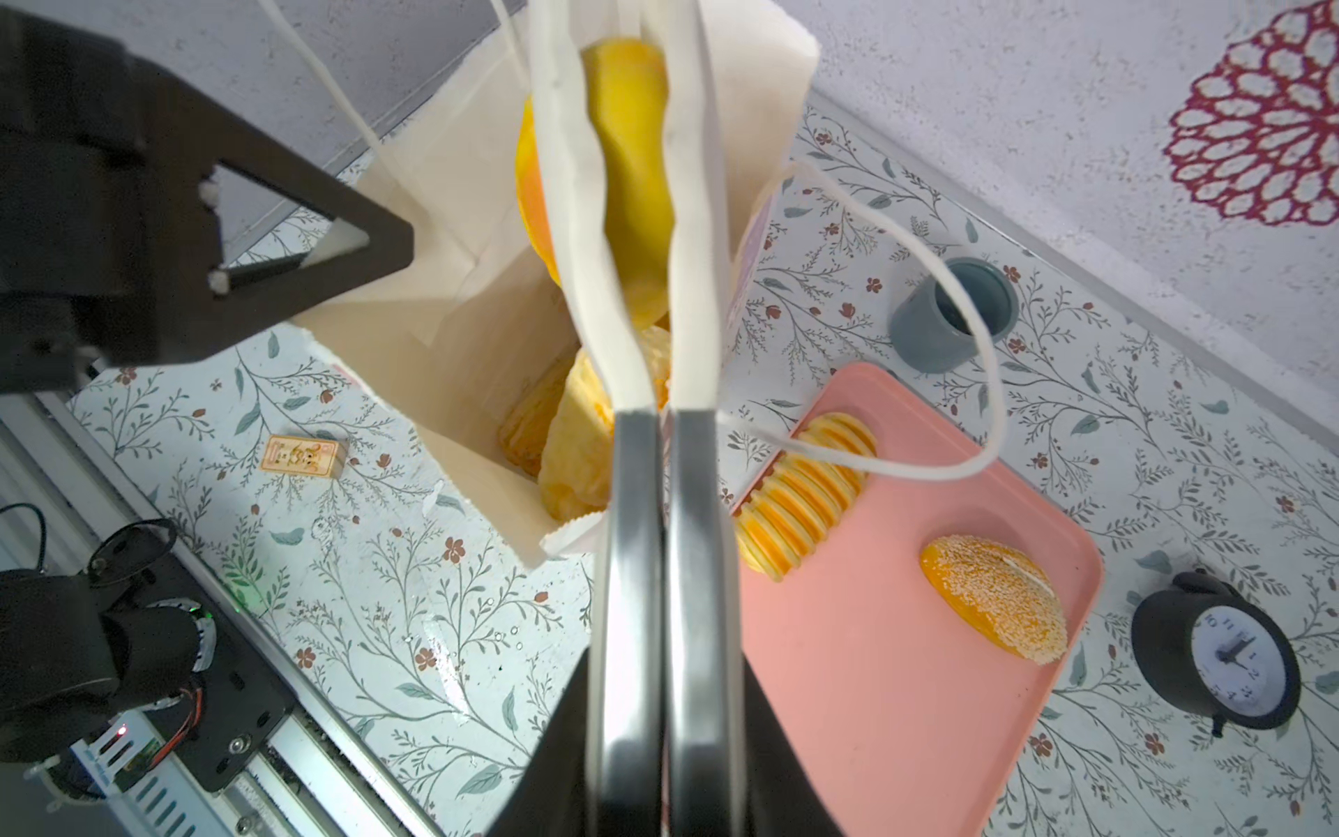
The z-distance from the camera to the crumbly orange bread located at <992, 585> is 34.4 centimetres.
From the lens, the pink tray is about 36.4 centimetres away.
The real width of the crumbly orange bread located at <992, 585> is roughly 6.3 centimetres.
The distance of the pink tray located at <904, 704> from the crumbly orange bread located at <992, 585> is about 11.1 centimetres.
